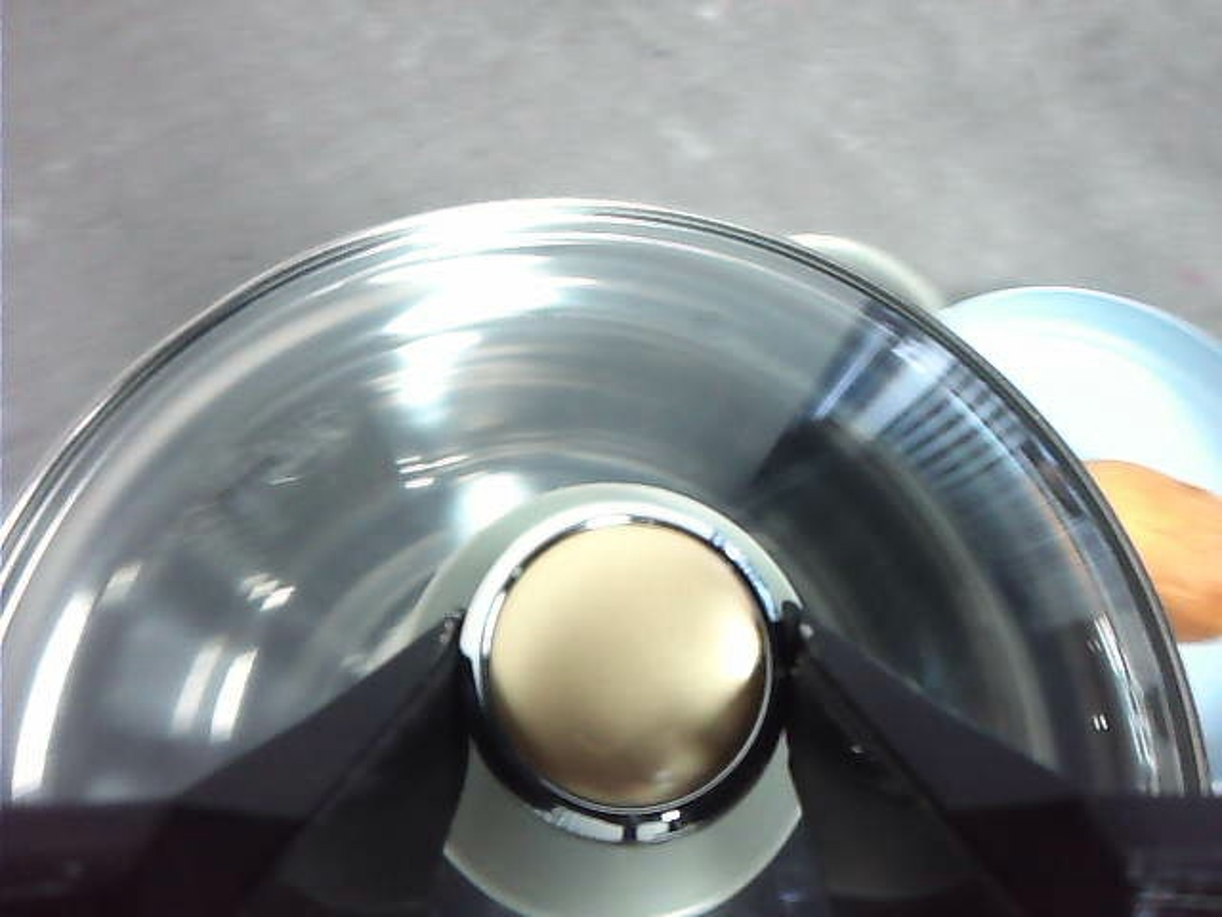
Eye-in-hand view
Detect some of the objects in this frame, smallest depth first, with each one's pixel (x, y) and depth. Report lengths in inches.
orange bread roll: [1175, 528]; 11.8 in
light blue plate: [1116, 377]; 15.1 in

